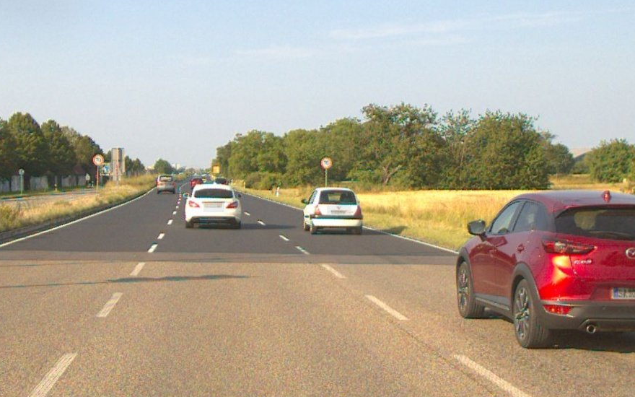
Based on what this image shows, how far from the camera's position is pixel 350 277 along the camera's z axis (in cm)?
1982

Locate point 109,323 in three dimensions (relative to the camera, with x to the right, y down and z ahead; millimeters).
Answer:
(-2317, 1329, 12850)

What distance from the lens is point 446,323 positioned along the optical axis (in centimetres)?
1363

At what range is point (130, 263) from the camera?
2229 cm

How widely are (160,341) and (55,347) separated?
1.13 meters

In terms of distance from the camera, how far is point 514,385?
9.44 m

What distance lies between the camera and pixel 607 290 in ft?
35.1

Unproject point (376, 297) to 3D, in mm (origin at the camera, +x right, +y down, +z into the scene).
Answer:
(818, 1328, 16475)

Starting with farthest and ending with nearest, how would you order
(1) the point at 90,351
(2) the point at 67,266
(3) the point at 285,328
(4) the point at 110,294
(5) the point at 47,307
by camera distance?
(2) the point at 67,266 → (4) the point at 110,294 → (5) the point at 47,307 → (3) the point at 285,328 → (1) the point at 90,351

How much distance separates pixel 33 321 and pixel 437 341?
4.50 metres

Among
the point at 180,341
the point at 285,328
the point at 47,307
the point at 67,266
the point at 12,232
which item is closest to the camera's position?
the point at 180,341

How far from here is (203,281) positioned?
61.0 ft

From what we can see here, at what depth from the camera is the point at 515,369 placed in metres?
10.3

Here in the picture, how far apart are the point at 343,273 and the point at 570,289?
10.0 metres

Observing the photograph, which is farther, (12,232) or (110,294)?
(12,232)

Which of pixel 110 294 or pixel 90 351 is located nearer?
pixel 90 351

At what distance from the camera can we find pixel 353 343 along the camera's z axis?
11666 millimetres

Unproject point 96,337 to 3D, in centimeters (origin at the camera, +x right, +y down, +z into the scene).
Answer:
(-224, 135, 1170)

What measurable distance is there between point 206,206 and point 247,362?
27299 millimetres

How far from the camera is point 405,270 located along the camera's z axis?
21.7 m

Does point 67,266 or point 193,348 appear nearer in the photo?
point 193,348

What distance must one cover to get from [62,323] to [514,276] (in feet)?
16.0

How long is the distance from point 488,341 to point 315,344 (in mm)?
1853
